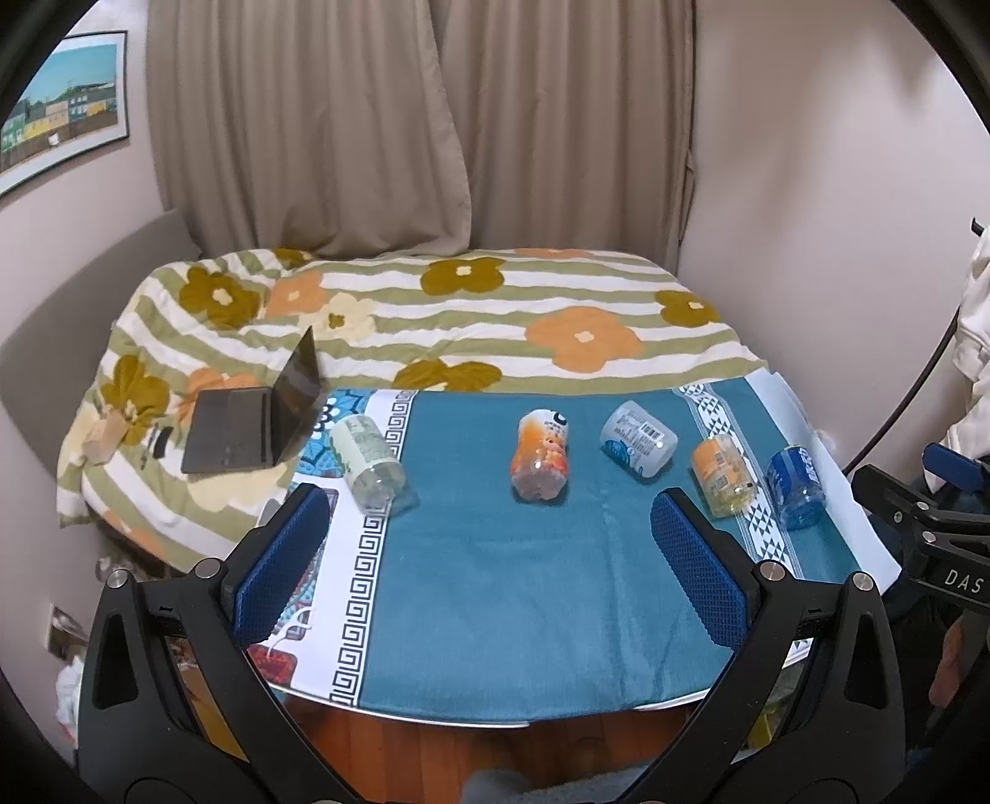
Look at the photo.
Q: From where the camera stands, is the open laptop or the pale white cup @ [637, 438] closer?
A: pale white cup
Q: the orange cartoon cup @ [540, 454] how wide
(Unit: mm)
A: 55
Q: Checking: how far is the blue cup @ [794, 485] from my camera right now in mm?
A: 324
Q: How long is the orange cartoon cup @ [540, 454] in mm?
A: 102
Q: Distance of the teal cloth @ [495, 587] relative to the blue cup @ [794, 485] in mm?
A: 353
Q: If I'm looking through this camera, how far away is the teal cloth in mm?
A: 323
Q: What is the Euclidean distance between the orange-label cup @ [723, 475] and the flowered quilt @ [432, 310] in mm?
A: 886
